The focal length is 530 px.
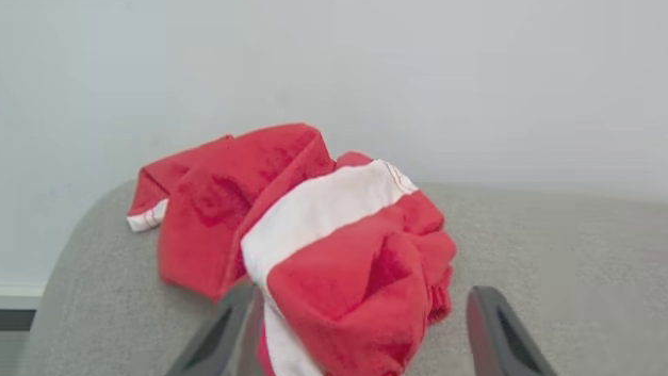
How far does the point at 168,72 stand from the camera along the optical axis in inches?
19.87

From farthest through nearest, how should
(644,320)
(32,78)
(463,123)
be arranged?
(463,123)
(32,78)
(644,320)

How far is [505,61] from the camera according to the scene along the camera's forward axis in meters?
0.541

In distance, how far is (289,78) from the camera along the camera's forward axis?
1.715ft

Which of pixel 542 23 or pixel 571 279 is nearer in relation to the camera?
pixel 571 279

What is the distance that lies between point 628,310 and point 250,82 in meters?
0.381

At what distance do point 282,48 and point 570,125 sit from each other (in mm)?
333

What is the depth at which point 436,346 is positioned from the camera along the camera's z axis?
10.14 inches

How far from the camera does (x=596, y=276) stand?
1.056ft

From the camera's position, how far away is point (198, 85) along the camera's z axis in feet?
1.688

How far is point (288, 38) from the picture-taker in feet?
1.648

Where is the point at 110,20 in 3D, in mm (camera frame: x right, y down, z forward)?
(-191, -141, 475)

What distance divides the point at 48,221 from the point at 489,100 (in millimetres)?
485

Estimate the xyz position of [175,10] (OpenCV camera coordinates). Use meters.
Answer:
(-0.136, -0.151, 0.478)

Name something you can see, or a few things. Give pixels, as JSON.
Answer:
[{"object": "crumpled red garment", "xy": [319, 267]}]

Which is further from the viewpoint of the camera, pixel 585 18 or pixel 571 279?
pixel 585 18

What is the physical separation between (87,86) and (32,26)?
62mm

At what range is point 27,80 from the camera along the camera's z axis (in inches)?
19.29
